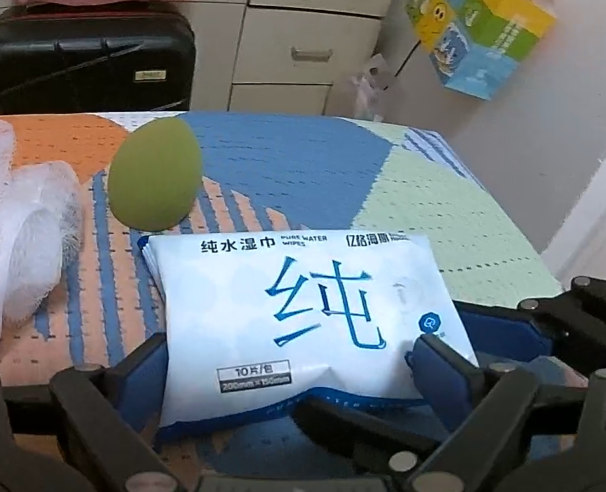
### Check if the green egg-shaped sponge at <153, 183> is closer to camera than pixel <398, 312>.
No

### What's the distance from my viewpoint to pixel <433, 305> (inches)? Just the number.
6.6

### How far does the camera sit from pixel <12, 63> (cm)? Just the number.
58.3

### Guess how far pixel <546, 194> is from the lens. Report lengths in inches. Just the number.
27.7

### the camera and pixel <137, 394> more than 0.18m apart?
No

